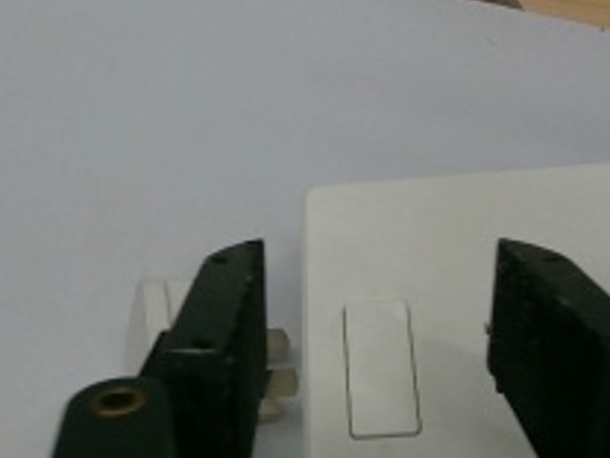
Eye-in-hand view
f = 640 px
**Distance from camera: which is greater, point column 391, row 83 or the white plug near column 156, row 306? Answer in a sentence.**
For point column 391, row 83 versus the white plug near column 156, row 306, the deeper object is point column 391, row 83.

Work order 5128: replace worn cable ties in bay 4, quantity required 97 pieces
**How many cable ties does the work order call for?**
97 pieces

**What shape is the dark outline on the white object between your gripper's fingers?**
A narrow rectangle

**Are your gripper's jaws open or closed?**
Open

**Depth reading at the white power strip near column 438, row 280 in millimeters? Answer in a sentence.**
The white power strip near column 438, row 280 has a depth from the camera of 140 mm.

**Measure how far point column 209, row 444 and the white plug near column 156, row 306 are from each other. (in millimeters) Answer in a sentence.**
Point column 209, row 444 and the white plug near column 156, row 306 are 53 mm apart.

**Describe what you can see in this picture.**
Two black gripper fingers are spread over a flat white object with rounded corners, with a smaller pale item with metal-looking prongs beside it, all on a light grey-blue surface.

**nearer the camera? point column 48, row 242 or point column 356, row 303
Answer in a sentence.**
In the depth comparison of point column 48, row 242 and point column 356, row 303, the closer one is point column 356, row 303.

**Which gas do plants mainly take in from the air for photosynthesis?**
Carbon dioxide

